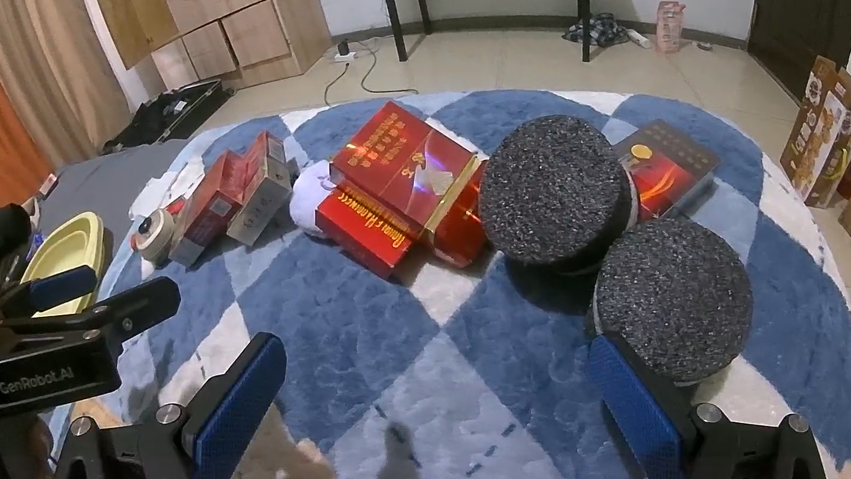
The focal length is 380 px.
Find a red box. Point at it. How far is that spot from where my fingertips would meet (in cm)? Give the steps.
Where the fingertips would meet: at (441, 331), depth ≈ 12.9 cm
Red box: at (347, 222), depth ≈ 20.2 cm
Ahead = object depth - fingertip depth = 20.2 - 12.9 = 7.3 cm
Right of the fingertips ≈ -5.1 cm
Down from the fingertips ≈ -4.0 cm
Distance = sqrt(ahead^2 + right^2 + down^2) = sqrt(7.3^2 + (-5.1)^2 + (-4.0)^2) = 9.8 cm
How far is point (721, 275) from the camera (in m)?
0.112
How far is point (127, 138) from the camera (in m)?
1.570
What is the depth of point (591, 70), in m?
1.371
